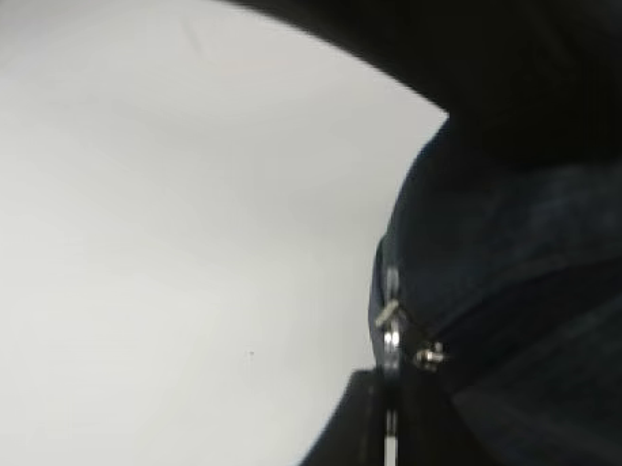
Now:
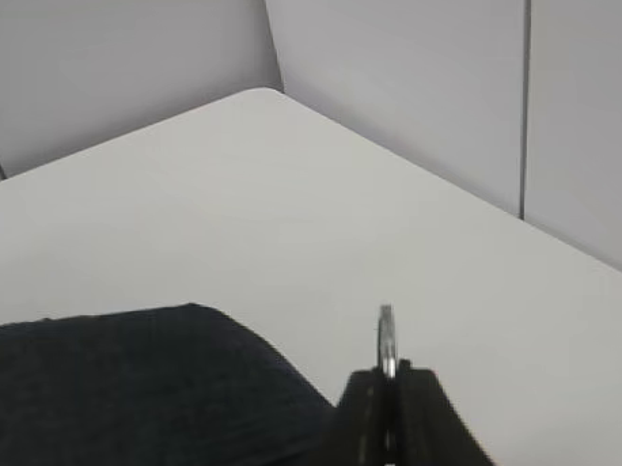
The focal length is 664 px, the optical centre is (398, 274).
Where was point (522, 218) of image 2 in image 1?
out of view
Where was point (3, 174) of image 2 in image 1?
out of view
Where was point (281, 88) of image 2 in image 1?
out of view
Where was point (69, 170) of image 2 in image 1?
out of view
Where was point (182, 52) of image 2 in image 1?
out of view
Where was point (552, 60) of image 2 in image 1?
out of view
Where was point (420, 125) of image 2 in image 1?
out of view
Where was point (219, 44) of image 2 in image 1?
out of view
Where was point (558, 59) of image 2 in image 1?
out of view
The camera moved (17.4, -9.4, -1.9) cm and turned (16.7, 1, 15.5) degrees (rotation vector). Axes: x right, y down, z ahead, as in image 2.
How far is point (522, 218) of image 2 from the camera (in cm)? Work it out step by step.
Match in image 1: out of view, so can't triangulate
Depth ~ 55.7 cm
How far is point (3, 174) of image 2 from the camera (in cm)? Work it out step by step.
Match in image 1: out of view, so can't triangulate
Depth ~ 71.0 cm
